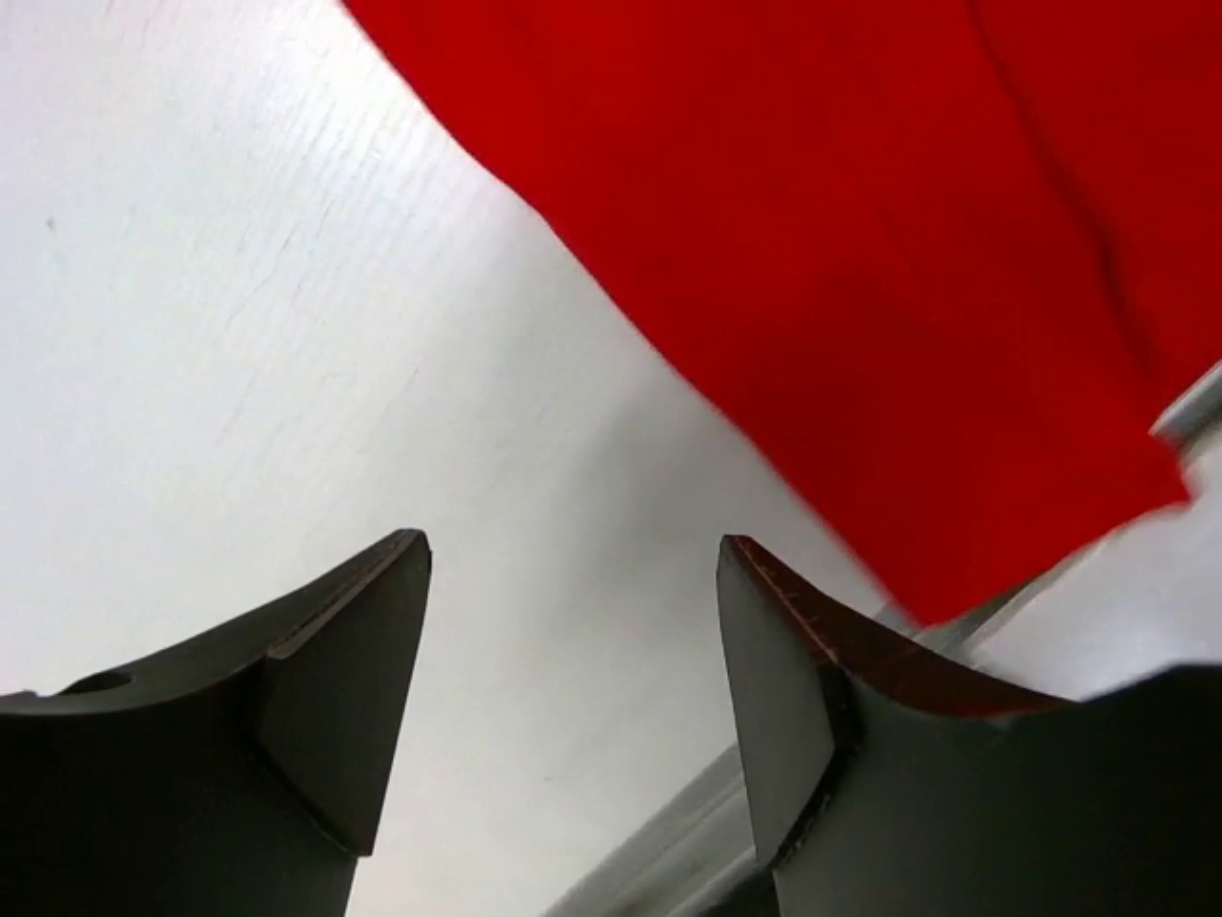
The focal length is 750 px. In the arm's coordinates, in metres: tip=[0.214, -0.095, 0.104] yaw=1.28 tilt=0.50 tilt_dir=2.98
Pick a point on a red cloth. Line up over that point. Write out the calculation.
Red cloth: pixel (913, 230)
Spot straight below the gripper: (604, 404)
Error right in the picture ~ 0.086 m
Error up in the picture ~ 0.054 m
Picture right, in the arm's axes = (cos(yaw), sin(yaw)) = (cos(1.28), sin(1.28)) = (0.287, 0.958)
Picture up, in the arm's axes = (-sin(yaw), cos(yaw)) = (-0.958, 0.287)
Move = error right * picture right + error up * picture up = 0.086 * (0.287, 0.958) + 0.054 * (-0.958, 0.287) = (-0.027, 0.098) m
New position = tip + move = (0.214, -0.095) + (-0.027, 0.098) = (0.187, 0.003) m
Length of the move = sqrt((-0.027)**2 + 0.098**2) = 0.102 m
Already lined up (within 0.02 m)? 0.102 >= 0.02, so no
